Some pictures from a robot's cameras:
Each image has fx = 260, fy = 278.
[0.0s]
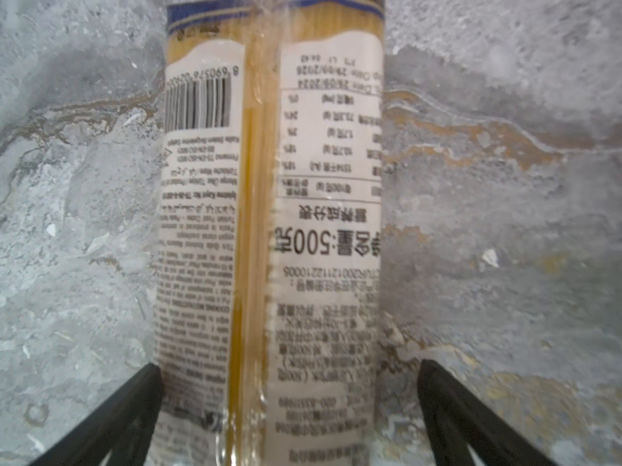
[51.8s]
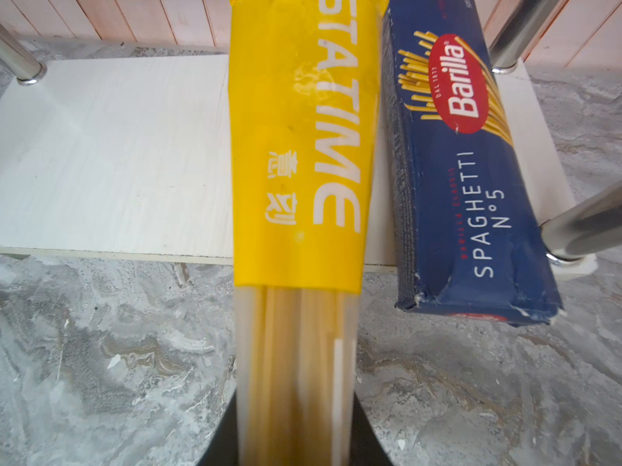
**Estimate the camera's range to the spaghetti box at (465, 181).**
153 mm

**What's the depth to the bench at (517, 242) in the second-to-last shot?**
107 mm

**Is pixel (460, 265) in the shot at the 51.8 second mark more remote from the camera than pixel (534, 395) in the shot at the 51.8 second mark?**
no

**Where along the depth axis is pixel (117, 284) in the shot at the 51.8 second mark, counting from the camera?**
235 mm

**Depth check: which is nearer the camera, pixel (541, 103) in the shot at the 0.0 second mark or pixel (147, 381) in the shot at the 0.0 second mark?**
pixel (147, 381) in the shot at the 0.0 second mark

